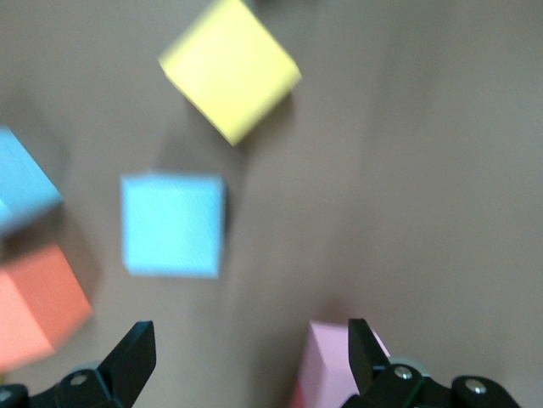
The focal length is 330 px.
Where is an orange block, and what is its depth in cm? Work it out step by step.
Location: (44, 303)
Endpoints: (12, 262), (51, 354)
Span in the image = sqrt((51 - 12)^2 + (354 - 262)^2) = 100 px
Real span ≈ 7.0 cm
Distance = focal length * real span / span in the image = 330 * 7.0 / 100 = 23.1 cm
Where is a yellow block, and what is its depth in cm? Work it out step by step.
Location: (226, 64)
Endpoints: (193, 103), (268, 32)
Span in the image = sqrt((268 - 193)^2 + (103 - 32)^2) = 103 px
Real span ≈ 6.3 cm
Distance = focal length * real span / span in the image = 330 * 6.3 / 103 = 20.2 cm
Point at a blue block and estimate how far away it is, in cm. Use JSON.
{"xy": [172, 212], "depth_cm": 20.9}
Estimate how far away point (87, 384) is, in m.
0.10
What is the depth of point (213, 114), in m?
0.20
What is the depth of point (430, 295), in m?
0.30
